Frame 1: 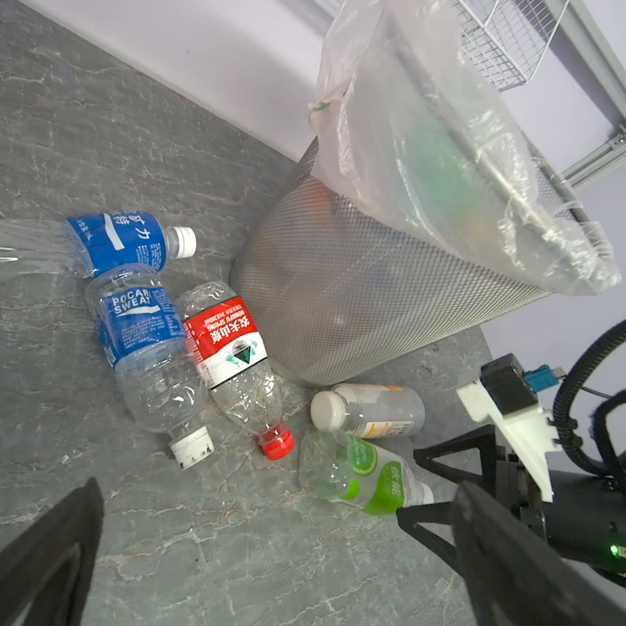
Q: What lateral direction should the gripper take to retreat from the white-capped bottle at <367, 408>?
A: Left.
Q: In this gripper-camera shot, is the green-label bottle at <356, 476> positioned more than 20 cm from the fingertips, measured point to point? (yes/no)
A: Yes.
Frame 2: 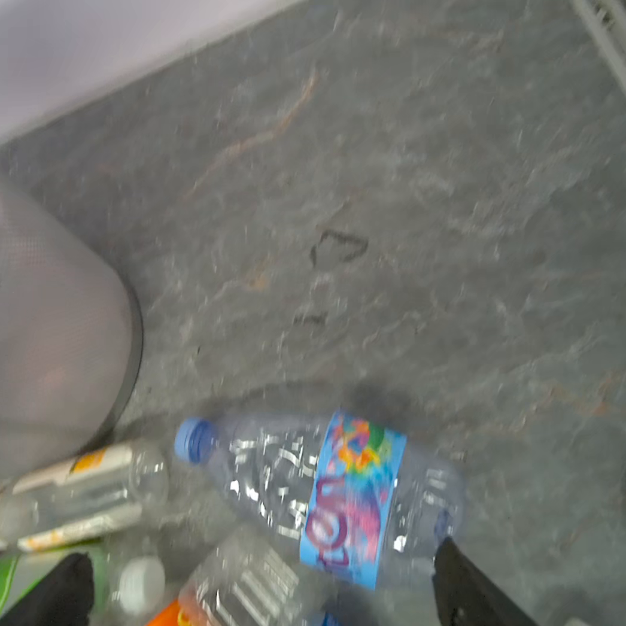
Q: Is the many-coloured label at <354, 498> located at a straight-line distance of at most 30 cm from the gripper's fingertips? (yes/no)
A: Yes.
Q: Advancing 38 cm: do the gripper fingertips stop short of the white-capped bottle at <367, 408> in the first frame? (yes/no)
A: No.
